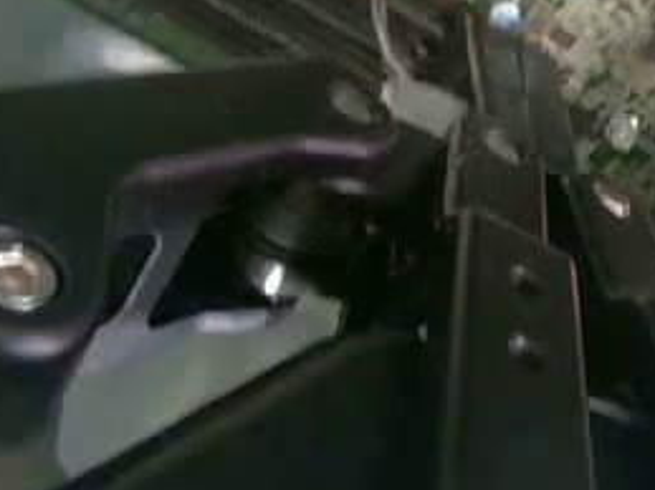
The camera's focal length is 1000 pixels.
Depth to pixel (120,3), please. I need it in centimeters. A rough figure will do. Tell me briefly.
The camera sees pixel (120,3) at a depth of 22 centimeters.
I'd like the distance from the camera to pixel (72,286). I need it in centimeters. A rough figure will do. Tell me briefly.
The camera sees pixel (72,286) at a depth of 7 centimeters.
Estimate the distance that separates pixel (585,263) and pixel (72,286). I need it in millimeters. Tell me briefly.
A string stretched from pixel (585,263) to pixel (72,286) would measure 58 millimeters.
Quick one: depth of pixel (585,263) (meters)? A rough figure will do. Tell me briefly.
Pixel (585,263) is at a depth of 0.11 meters.
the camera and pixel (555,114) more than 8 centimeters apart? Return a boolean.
true
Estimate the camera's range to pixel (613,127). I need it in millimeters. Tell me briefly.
Pixel (613,127) appears at a camera distance of 227 millimeters.
